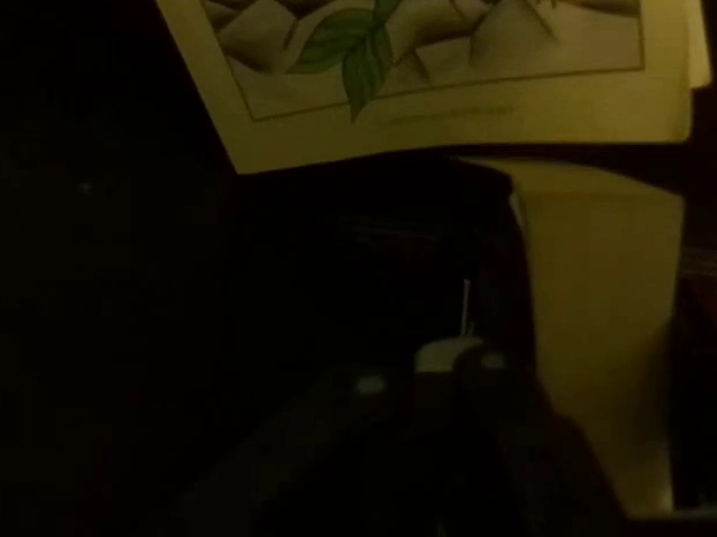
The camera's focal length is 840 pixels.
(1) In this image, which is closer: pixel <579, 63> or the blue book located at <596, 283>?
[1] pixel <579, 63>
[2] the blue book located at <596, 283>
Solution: [2]
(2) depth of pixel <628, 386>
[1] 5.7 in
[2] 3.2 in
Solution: [1]
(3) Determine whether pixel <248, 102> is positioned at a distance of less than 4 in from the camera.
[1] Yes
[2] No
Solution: [2]
